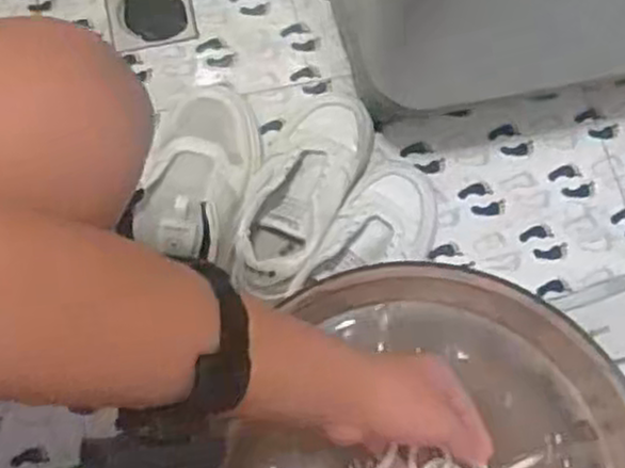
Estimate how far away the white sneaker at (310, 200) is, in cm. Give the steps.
Edge pixels: (348, 97), (248, 293)
True span parallel to the image plane ≈ 22.8 cm
Span in the image = √((348 - 248)² + (293 - 97)²) = 220 px
Focal length ≈ 800 px
Distance = focal length × true span / span in the image = 800 × 22.8 / 220 = 82.9 cm
